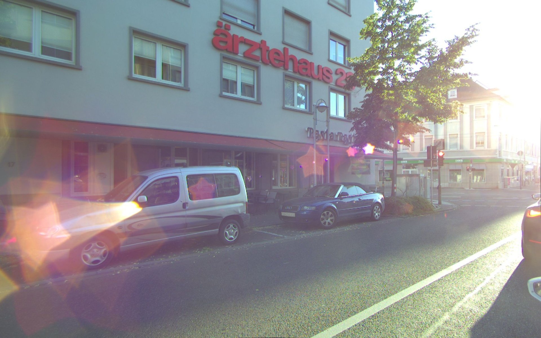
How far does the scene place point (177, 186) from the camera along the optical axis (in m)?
5.66

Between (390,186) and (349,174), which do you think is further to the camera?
(349,174)

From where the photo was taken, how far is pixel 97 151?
880 cm

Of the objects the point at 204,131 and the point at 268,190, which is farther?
the point at 268,190

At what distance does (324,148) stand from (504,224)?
703 cm

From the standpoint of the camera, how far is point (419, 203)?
12.1m

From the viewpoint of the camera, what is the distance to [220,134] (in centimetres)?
1106

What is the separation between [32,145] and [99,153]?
1.63 metres

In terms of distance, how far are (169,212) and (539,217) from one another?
6.30m

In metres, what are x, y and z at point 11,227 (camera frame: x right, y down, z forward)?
(-7.00, 1.45, 7.43)

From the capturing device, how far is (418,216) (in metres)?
10.5

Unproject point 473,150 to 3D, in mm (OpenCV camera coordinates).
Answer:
(26468, -2576, 36555)

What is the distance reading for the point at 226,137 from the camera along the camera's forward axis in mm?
10821

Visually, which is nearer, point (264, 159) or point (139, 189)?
point (139, 189)

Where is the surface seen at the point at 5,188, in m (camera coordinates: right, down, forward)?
(-7.08, 0.44, 7.36)

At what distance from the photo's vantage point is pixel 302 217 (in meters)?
8.22

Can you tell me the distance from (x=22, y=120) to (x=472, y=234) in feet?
38.1

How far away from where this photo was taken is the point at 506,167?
1534 inches

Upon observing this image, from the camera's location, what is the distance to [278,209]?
8740 mm

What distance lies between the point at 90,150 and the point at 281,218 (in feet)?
20.8

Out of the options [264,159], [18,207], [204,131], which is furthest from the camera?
[264,159]

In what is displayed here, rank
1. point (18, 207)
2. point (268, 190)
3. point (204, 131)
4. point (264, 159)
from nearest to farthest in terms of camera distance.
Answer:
point (18, 207), point (204, 131), point (268, 190), point (264, 159)

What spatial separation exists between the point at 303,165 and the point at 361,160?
5.12 meters
